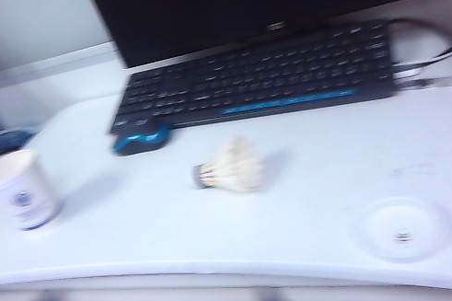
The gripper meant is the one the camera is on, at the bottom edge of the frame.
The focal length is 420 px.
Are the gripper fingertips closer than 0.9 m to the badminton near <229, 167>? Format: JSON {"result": true}
